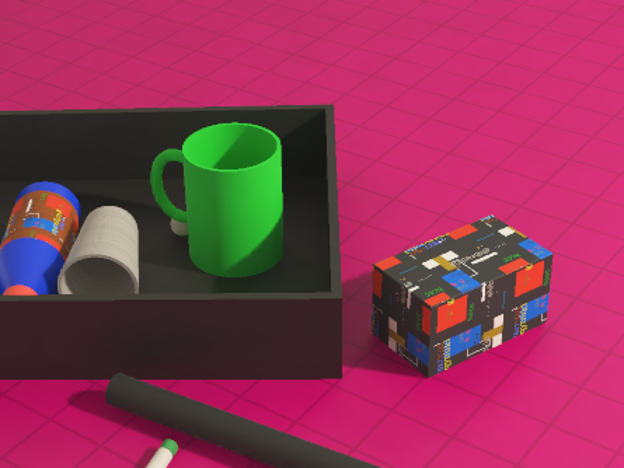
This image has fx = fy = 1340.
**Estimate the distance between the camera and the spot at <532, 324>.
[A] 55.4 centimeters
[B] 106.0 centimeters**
[B]

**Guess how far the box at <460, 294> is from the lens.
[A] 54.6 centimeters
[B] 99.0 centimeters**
[B]

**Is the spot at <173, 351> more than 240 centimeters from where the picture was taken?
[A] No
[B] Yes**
[A]

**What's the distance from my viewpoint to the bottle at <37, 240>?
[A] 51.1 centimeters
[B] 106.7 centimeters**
[B]

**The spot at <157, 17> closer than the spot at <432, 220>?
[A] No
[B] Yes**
[A]

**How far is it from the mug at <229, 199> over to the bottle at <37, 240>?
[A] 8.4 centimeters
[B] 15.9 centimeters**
[B]

